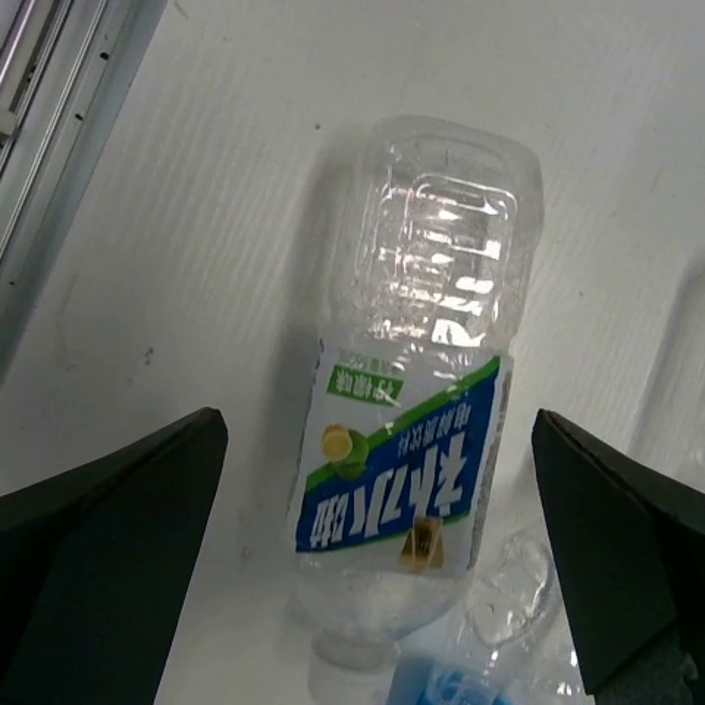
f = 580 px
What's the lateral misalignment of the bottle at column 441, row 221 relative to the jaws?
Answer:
Right by 19mm.
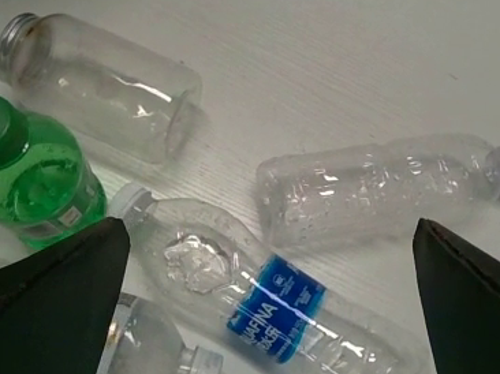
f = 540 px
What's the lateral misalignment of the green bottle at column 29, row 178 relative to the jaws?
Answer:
Left by 124mm.
